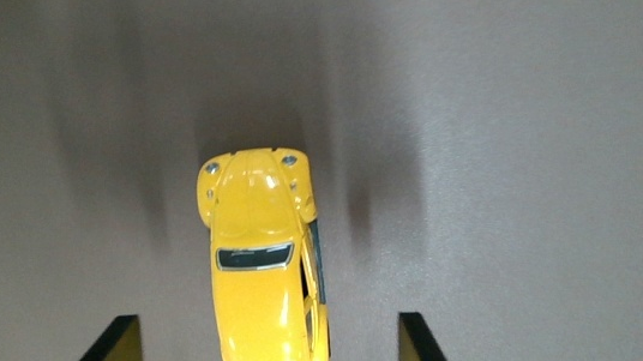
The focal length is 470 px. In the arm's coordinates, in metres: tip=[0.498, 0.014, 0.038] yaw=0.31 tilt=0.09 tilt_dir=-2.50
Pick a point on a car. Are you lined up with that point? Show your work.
Car: pixel (257, 208)
Where the gripper would land: (271, 321)
Offset right in the picture: about -0.005 m
Offset up in the picture: about 0.040 m
Picture right, in the arm's axes = (cos(yaw), sin(yaw)) = (cos(0.31), sin(0.31)) = (0.952, 0.305)
Picture up, in the arm's axes = (-sin(yaw), cos(yaw)) = (-0.305, 0.952)
Move = offset right * picture right + offset up * picture up = -0.005 * (0.952, 0.305) + 0.040 * (-0.305, 0.952) = (-0.017, 0.037) m
New position = tip + move = (0.498, 0.014) + (-0.017, 0.037) = (0.481, 0.051) m
Length of the move = sqrt((-0.017)^2 + 0.037^2) = 0.041 m
Lined up (within 0.02 m)? 0.041 >= 0.02, so no
